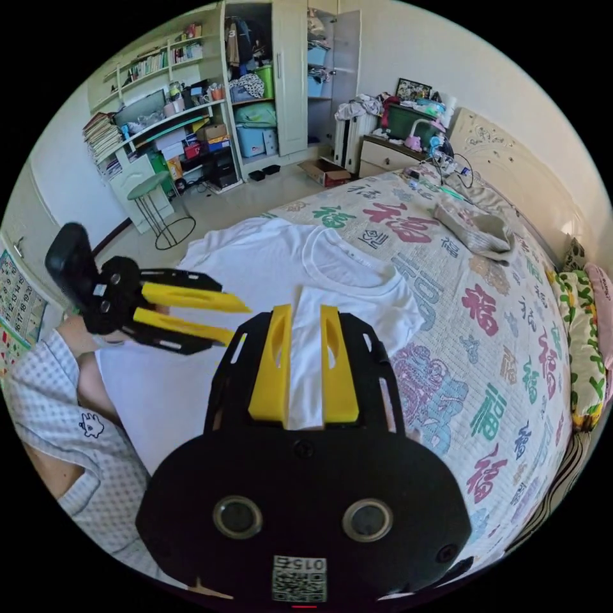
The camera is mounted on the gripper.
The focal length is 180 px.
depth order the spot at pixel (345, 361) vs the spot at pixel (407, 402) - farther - The spot at pixel (407, 402).
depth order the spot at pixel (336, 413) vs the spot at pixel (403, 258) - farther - The spot at pixel (403, 258).
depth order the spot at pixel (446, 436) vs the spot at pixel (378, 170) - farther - The spot at pixel (378, 170).
